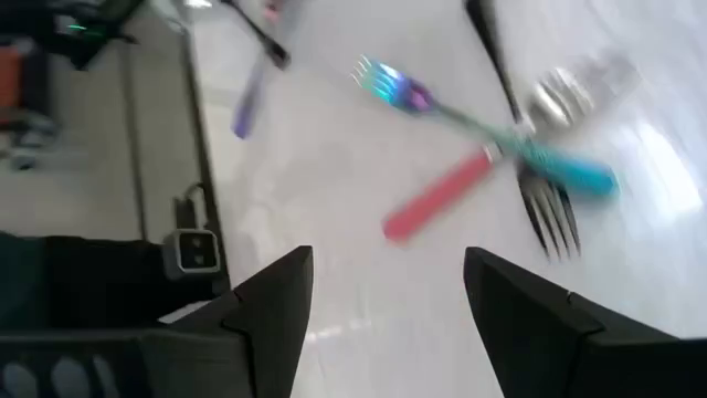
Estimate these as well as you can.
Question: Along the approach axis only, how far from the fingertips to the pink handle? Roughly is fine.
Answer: 15 cm

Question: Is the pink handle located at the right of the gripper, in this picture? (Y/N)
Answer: Y

